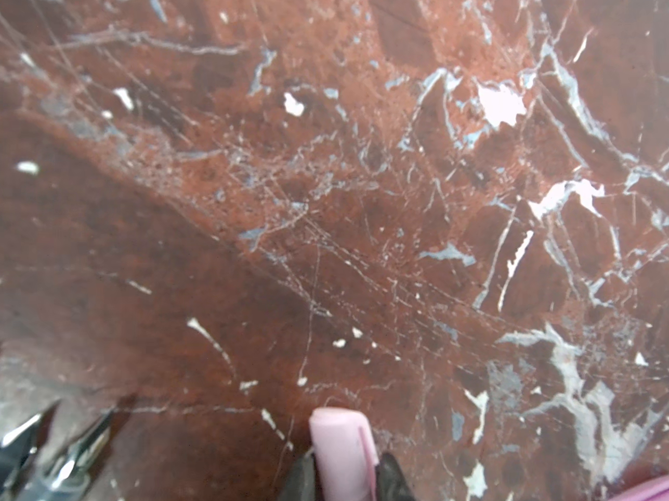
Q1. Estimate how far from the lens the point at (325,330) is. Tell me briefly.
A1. Maybe 10.1 cm.

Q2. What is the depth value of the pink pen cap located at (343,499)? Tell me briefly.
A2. Roughly 9.2 cm from the viewpoint.

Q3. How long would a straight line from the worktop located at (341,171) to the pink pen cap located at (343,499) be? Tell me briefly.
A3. Somewhere around 8.7 cm.

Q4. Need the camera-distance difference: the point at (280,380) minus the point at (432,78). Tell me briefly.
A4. Close to -2.6 cm.

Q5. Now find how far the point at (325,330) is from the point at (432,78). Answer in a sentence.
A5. The distance is about 8.7 cm.

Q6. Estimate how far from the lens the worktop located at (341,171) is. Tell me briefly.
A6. 10.7 cm or so.

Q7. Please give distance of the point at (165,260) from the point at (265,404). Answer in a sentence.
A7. It comes to 4.4 cm.

